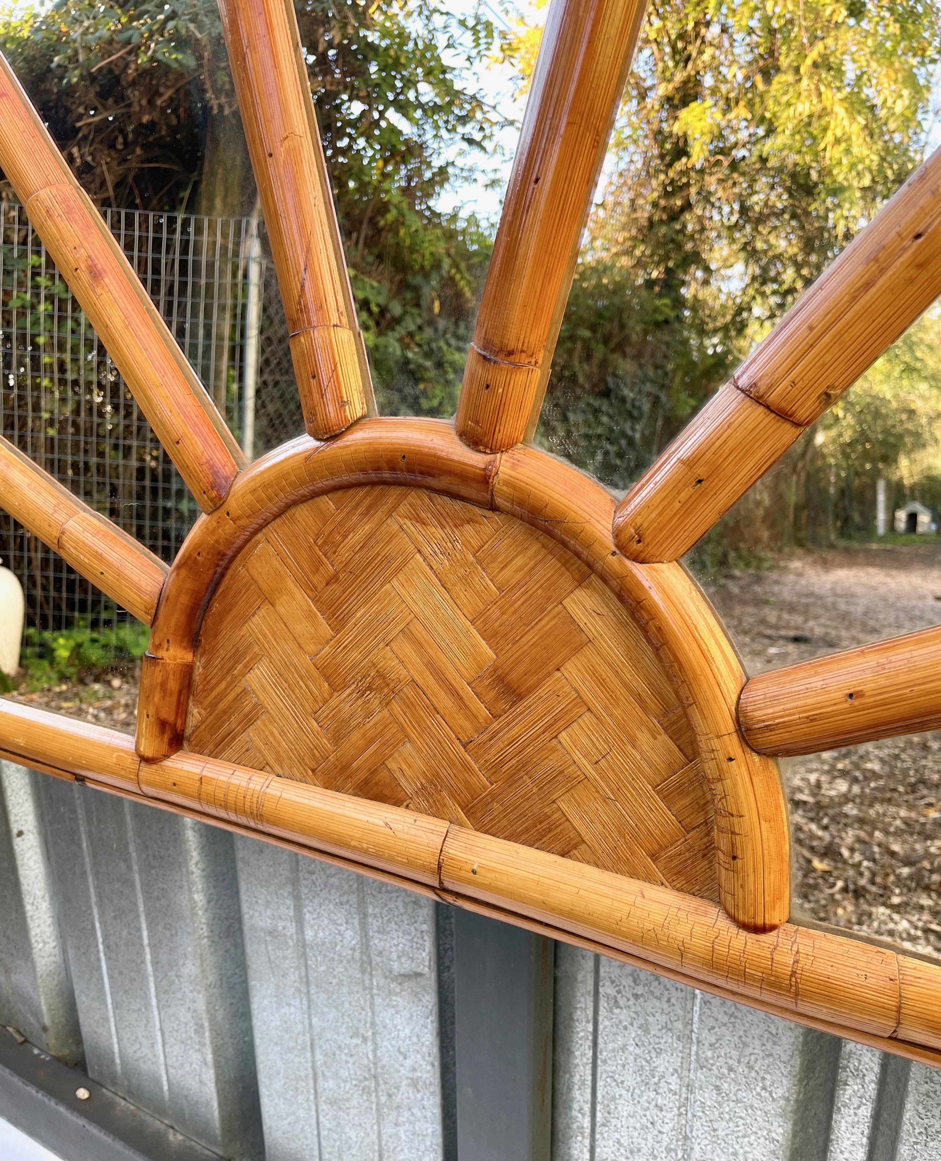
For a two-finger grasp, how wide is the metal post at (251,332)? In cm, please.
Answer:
5 cm
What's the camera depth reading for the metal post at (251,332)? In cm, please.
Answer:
458 cm
